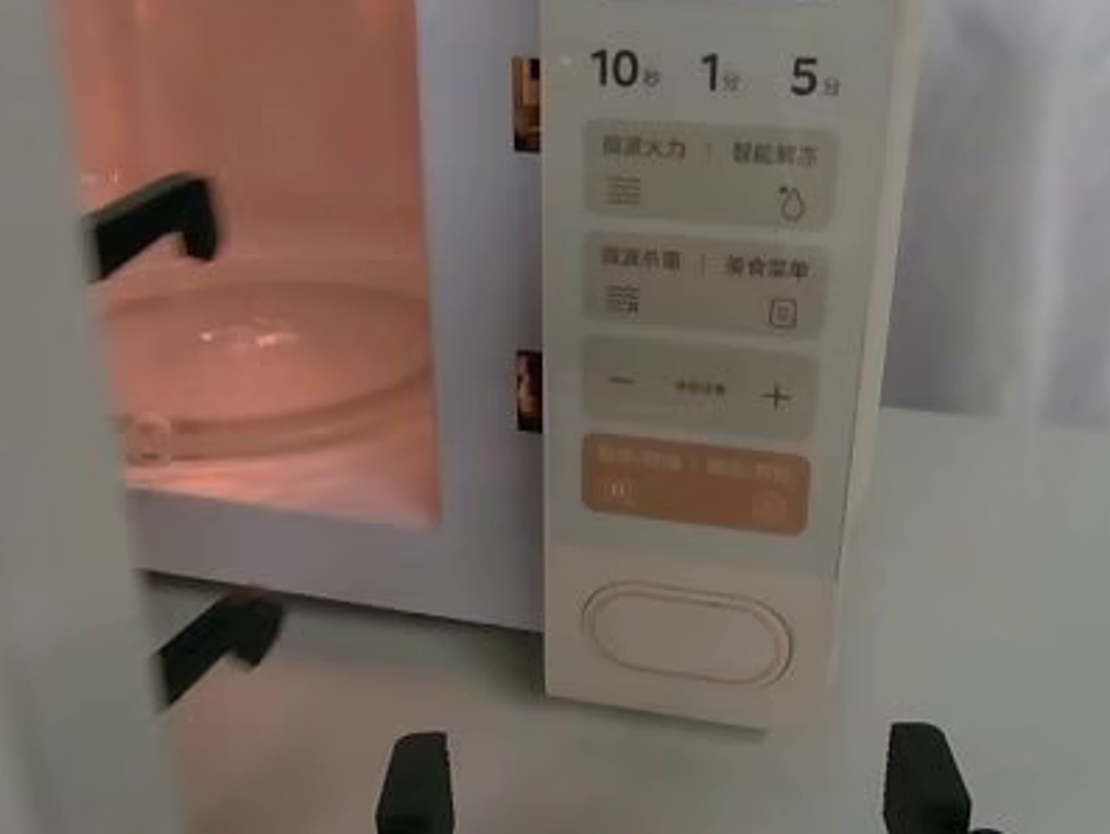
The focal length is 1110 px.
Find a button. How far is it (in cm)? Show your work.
Location: (652, 628)
Edge pixels: (582, 620), (790, 647)
Size in the image = sqrt((790 - 582)^2 + (647 - 620)^2) = 210 px
Actual size ≈ 5.7 cm
Depth = focal length * actual size / size in the image = 1110 * 5.7 / 210 = 30.1 cm
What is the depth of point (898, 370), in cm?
64.3
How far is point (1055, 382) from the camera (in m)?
0.619
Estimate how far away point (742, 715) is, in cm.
30.7
